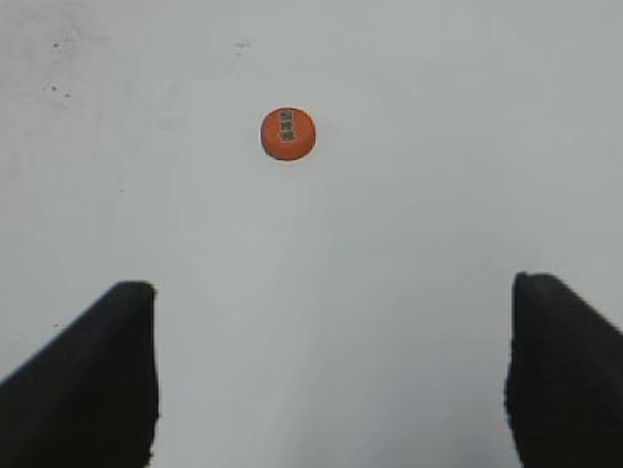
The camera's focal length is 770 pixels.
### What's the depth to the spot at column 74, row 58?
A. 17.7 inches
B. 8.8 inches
A

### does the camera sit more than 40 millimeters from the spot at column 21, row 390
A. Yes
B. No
A

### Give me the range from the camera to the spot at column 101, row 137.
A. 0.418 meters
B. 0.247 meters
A

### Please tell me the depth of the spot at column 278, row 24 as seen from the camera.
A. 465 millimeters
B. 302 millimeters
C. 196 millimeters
A

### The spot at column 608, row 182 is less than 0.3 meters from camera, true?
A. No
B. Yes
A

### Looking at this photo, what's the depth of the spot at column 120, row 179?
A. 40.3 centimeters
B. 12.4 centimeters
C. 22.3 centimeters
A

